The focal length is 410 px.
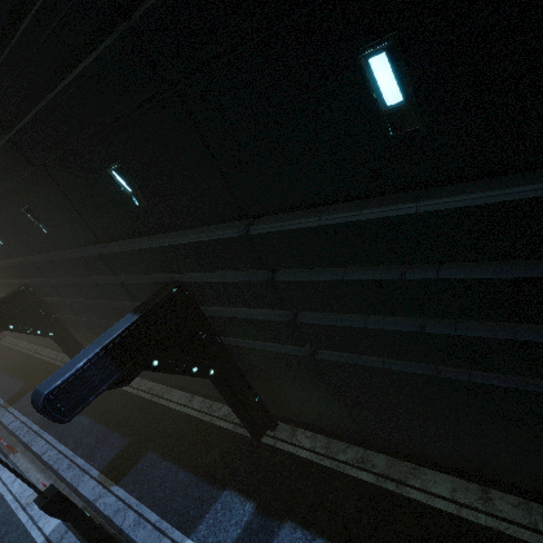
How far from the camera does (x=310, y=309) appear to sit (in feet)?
23.5

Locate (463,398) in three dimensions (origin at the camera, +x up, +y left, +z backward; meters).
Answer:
(-2.00, -3.01, -6.08)

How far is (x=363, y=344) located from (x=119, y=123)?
573 cm

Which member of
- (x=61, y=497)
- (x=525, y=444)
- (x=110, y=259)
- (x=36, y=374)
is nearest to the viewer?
(x=525, y=444)

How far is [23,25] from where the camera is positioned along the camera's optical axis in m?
7.43

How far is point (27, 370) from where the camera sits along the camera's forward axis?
24766mm

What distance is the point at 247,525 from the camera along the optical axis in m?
9.01

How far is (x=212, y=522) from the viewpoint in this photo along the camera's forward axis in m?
9.53

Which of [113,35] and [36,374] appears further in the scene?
[36,374]

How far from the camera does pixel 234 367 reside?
10291 millimetres

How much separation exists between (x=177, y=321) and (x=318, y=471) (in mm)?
4766

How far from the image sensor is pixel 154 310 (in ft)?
29.6

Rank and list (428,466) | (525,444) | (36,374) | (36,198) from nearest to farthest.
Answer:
(525,444) → (428,466) → (36,198) → (36,374)

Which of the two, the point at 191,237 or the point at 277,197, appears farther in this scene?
the point at 191,237

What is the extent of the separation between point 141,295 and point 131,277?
0.55 m

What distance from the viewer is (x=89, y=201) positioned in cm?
1039

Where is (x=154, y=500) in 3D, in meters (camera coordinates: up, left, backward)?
(-6.21, 3.11, -11.07)

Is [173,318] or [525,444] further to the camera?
[173,318]

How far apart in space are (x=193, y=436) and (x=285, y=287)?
7669mm

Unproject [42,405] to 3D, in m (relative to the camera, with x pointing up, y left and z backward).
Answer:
(-2.38, 3.98, -7.53)

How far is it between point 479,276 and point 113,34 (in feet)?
19.4

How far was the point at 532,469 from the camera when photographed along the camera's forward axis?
637 centimetres

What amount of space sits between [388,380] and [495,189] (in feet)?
13.1
